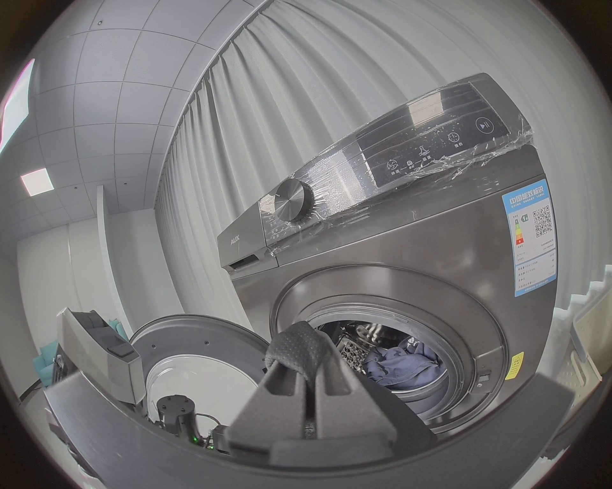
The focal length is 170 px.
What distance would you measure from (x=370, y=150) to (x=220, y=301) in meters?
1.917

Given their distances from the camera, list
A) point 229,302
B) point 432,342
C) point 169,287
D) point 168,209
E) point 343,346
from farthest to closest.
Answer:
point 169,287
point 168,209
point 229,302
point 343,346
point 432,342

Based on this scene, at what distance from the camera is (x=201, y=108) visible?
51.76 inches

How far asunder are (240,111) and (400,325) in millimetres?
1449

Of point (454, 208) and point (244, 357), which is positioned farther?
point (244, 357)

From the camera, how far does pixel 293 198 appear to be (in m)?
0.214

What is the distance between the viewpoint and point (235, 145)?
3.371 ft

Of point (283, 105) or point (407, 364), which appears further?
point (283, 105)

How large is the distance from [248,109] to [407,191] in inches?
50.17

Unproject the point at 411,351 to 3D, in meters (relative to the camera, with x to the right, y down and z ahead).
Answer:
(0.304, 0.312, 0.377)

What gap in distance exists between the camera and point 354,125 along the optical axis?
23.74 inches

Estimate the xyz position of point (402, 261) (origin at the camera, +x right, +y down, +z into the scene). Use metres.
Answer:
(0.106, 0.020, 0.169)

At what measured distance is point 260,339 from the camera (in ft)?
1.107

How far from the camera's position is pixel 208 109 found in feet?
3.955

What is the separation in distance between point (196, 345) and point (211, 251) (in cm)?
141.7

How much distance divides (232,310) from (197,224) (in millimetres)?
983

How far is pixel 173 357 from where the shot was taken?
25.1cm

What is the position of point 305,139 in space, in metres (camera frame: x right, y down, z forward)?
(-0.006, -0.527, 0.751)

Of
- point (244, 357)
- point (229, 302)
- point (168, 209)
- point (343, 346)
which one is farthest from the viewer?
point (168, 209)

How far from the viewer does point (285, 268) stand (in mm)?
273

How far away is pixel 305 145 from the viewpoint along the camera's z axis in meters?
0.762

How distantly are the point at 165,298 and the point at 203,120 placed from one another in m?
3.279

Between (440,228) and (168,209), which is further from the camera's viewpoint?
(168,209)
